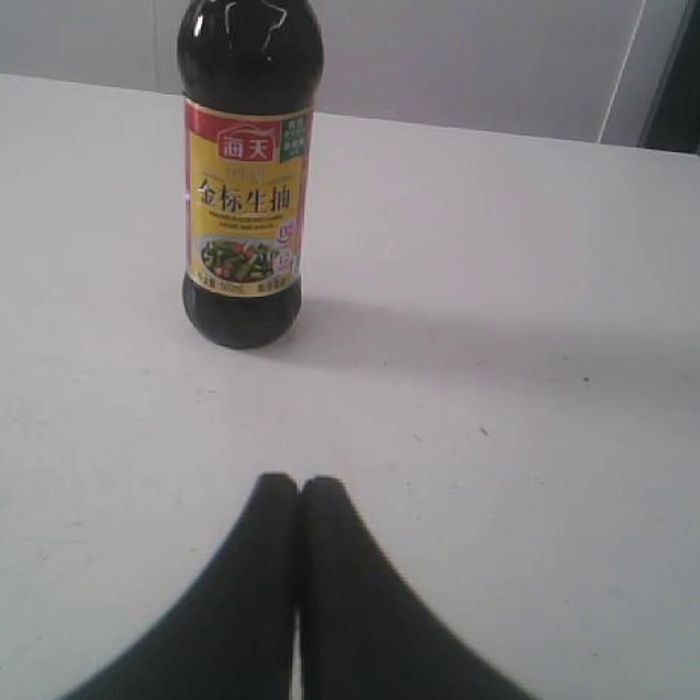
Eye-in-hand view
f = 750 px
For alignment with the bottle at (248,183), how should the TCP move across and up or down in its own frame (cm)? Count right and up as positive.
=> (-2.0, 1.7)
